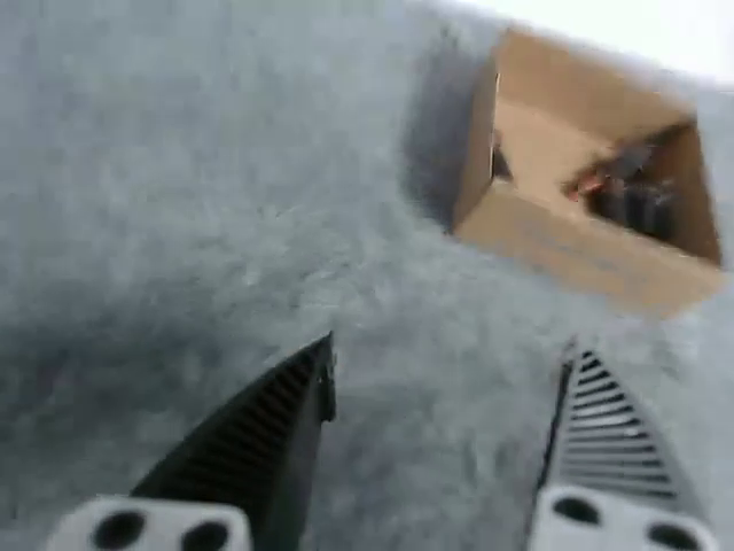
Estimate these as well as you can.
3D dist the point at x=507, y=402 to the point at x=38, y=137 (centimetres) ... 27.7
further back: the point at x=642, y=64 or the point at x=507, y=402 ... point at x=642, y=64
dist the point at x=498, y=323 to the point at x=529, y=327 (centimetres) ... 2.0
spatial distance the point at x=642, y=64 to the point at x=604, y=402 (centimetres) ... 49.9
lens-to-point at x=498, y=323 distance (centimetres) ... 29.1
